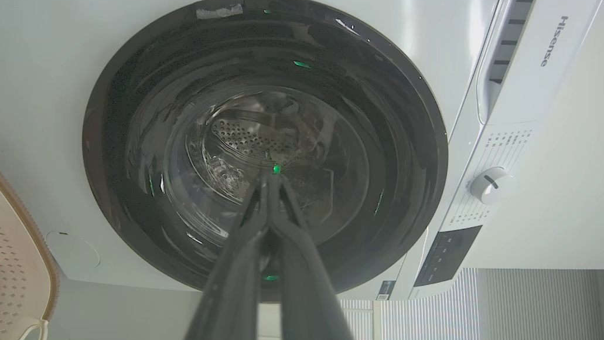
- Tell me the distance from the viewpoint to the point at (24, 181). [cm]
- about 43.8 cm
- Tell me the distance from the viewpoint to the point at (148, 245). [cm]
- about 45.3 cm
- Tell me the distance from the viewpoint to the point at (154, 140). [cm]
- about 37.8 cm
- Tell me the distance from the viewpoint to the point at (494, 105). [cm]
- about 39.3 cm
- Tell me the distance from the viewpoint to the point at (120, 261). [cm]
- about 53.9 cm
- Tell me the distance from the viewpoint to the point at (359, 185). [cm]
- about 43.8 cm
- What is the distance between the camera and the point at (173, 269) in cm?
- about 48.2 cm
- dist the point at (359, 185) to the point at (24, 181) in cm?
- about 56.1 cm
